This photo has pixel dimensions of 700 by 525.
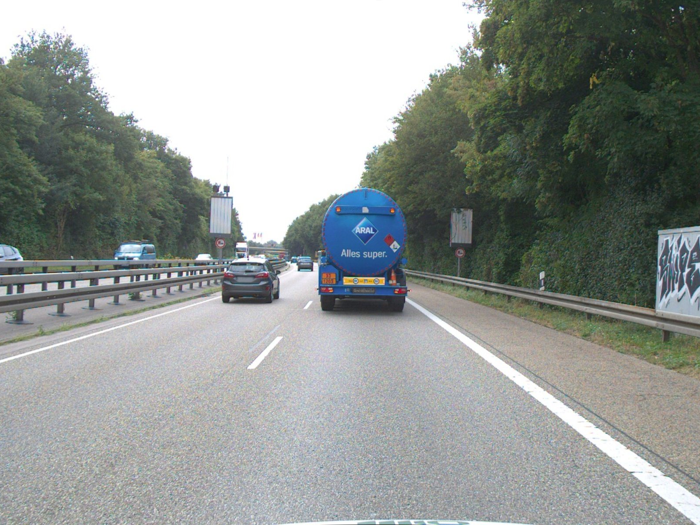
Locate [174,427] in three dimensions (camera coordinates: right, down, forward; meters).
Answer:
(-1.58, 1.42, 6.44)

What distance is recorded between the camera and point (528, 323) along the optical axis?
17.5 metres

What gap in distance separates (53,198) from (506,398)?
54246 millimetres

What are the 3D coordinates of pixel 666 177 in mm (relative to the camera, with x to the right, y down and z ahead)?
(8079, -2060, 17700)

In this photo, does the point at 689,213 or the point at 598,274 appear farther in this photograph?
the point at 598,274

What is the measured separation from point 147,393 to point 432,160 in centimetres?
3400

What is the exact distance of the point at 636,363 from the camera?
1063 centimetres

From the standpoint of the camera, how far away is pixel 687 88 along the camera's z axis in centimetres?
1643

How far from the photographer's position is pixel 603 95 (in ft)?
53.6

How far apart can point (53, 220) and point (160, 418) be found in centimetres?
6268

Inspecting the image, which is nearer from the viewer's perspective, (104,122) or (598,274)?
(598,274)

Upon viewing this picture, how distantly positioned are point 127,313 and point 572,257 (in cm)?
1342

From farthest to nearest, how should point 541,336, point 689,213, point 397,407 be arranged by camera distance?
point 689,213 → point 541,336 → point 397,407

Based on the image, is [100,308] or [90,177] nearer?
[100,308]

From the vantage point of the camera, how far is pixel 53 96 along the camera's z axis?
199ft

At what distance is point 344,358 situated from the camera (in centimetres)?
1099

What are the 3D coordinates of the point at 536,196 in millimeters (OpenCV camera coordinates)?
(6530, -2214, 24460)

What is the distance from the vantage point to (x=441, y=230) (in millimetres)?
55076

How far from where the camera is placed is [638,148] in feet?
54.3

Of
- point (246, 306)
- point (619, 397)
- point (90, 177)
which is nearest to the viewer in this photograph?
point (619, 397)

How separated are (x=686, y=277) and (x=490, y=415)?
7392 mm

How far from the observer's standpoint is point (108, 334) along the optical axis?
14083 mm

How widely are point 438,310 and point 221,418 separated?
50.3 feet
